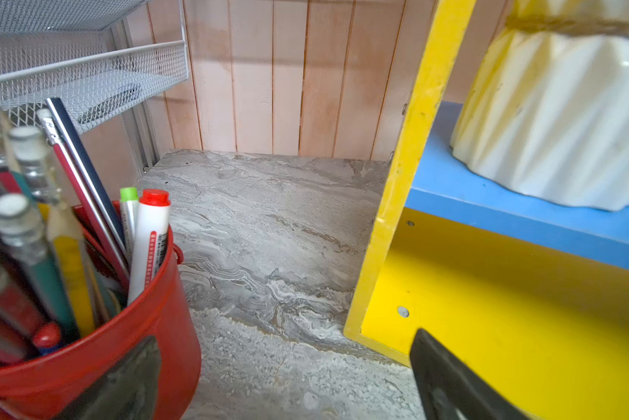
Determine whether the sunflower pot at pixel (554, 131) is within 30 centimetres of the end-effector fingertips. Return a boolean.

True

